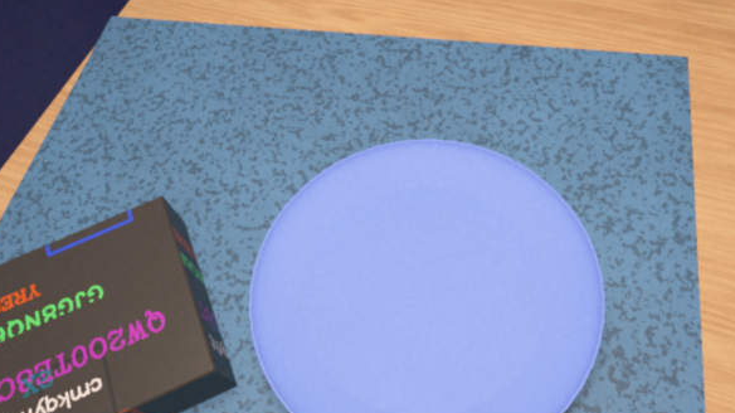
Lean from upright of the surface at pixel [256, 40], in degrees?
90°
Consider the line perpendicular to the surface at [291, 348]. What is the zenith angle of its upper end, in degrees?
18°
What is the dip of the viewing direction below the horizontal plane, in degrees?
60°
